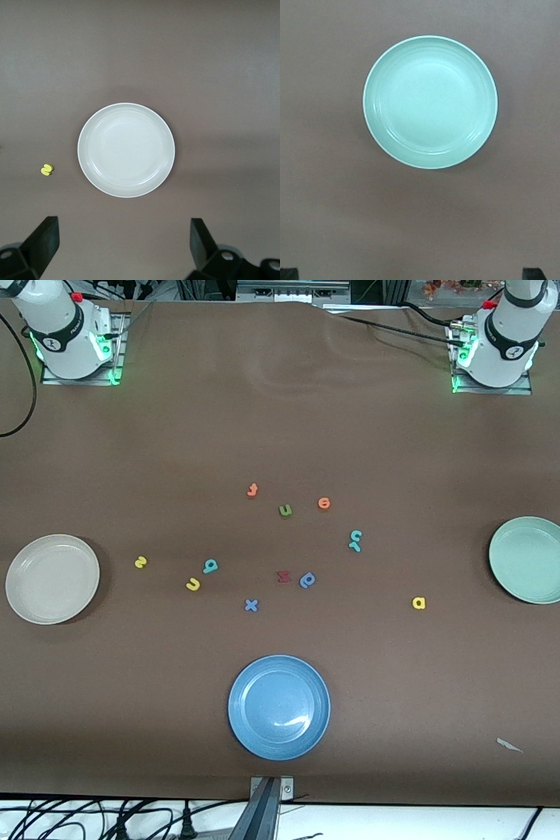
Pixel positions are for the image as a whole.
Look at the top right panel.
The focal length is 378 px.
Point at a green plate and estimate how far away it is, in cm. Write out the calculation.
Pixel: (429, 101)
Endpoints: (382, 54), (477, 150)
Size in the image = sqrt((477 - 382)**2 + (150 - 54)**2) = 135 px
Physical size ~ 19.8 cm
Distance from the camera = focal length * physical size / size in the image = 378 * 19.8 / 135 = 55.4 cm
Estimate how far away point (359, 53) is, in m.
0.567
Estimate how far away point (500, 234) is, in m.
0.620
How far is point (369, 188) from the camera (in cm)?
61.4
